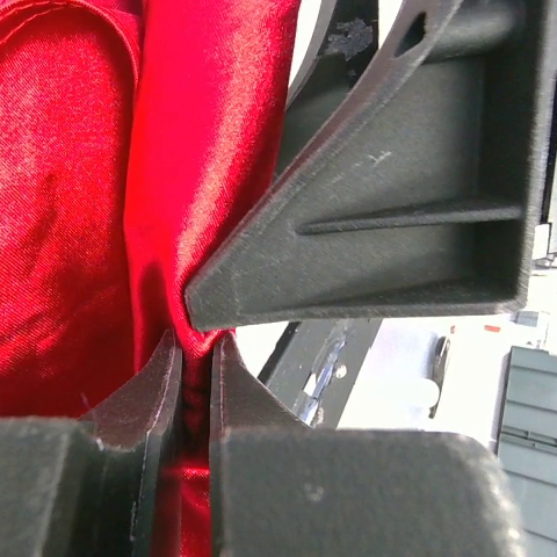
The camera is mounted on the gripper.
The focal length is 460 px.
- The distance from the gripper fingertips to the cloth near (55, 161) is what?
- approximately 7.0 centimeters
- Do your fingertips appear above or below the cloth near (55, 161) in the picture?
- below
